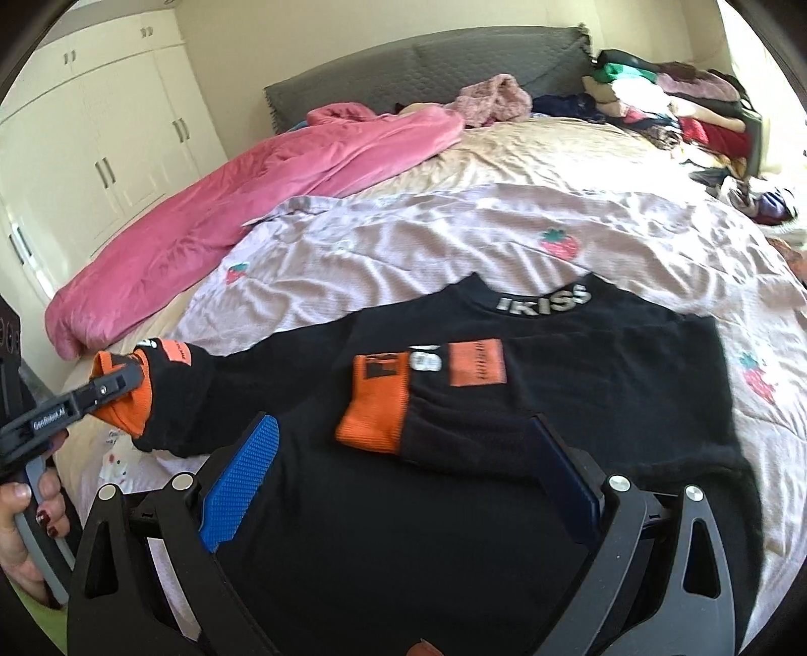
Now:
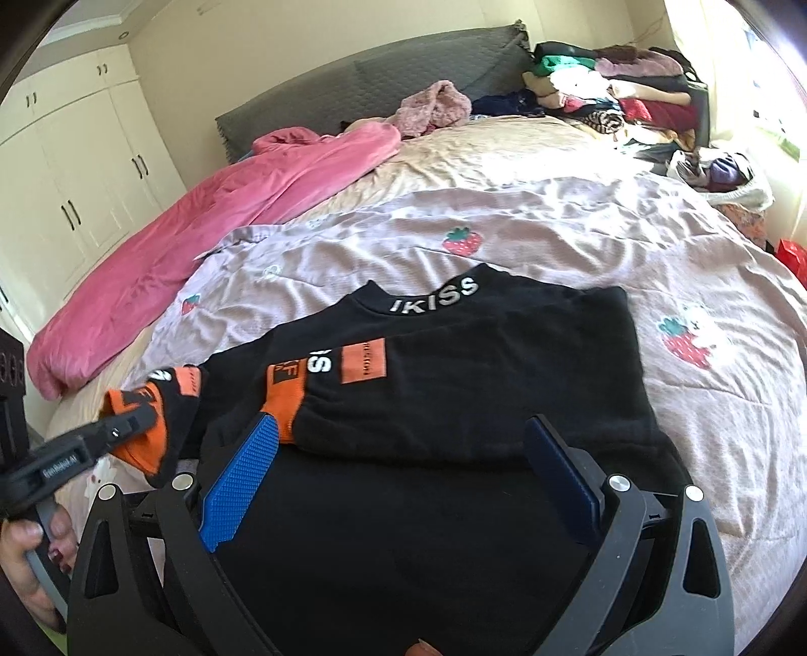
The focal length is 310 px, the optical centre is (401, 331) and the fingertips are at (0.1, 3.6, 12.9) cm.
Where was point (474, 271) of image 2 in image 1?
[585, 278]
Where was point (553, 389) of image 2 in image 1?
[665, 411]
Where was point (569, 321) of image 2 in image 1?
[675, 344]
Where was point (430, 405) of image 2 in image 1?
[556, 419]
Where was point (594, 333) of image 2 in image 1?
[696, 359]
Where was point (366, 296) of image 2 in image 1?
[469, 289]
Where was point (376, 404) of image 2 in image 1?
[495, 414]
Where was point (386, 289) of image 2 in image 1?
[487, 283]
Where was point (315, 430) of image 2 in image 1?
[425, 439]
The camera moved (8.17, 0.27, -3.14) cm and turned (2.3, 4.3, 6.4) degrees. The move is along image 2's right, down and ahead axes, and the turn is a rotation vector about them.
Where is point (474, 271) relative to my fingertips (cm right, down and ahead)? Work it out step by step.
Same point in image 1: (585, 278)
Lens distortion: too large to triangulate
Depth ≈ 32.1 cm
Right of the camera ≈ 7.8 cm
Down from the camera ≈ -6.4 cm
Offset = (right, down, depth) − fingertips = (7.8, -6.4, 32.1) − (0.1, 3.6, 12.9) = (7.7, -10.0, 19.2) cm
Would closing now pinch that exact spot? no
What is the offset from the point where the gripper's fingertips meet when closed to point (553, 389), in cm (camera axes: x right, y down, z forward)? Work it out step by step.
Same point in image 1: (665, 411)
Lens distortion: too large to triangulate
Depth ≈ 21.1 cm
Right of the camera ≈ 11.5 cm
Down from the camera ≈ 4.4 cm
Offset = (right, down, depth) − fingertips = (11.5, 4.4, 21.1) − (0.1, 3.6, 12.9) = (11.4, 0.8, 8.2) cm
Would closing now pinch that exact spot? no
